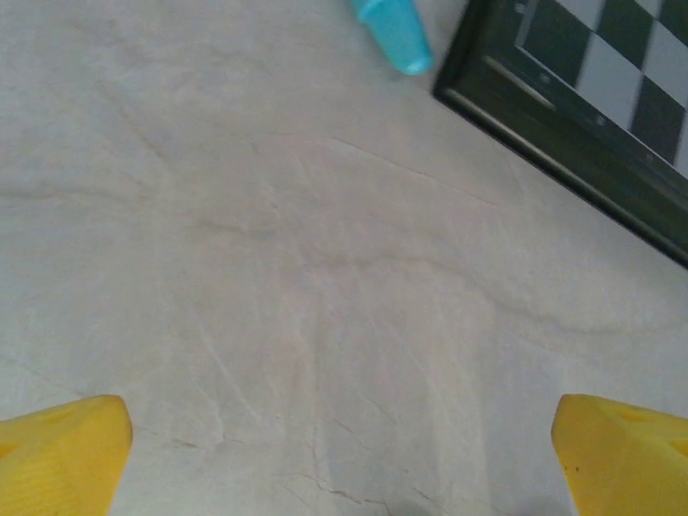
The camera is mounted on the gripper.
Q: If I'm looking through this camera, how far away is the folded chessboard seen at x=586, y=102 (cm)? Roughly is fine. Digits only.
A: 22
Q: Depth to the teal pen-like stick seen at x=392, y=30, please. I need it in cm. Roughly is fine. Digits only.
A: 20
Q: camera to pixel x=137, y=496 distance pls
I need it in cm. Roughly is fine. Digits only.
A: 16
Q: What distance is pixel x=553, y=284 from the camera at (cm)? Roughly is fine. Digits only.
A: 25
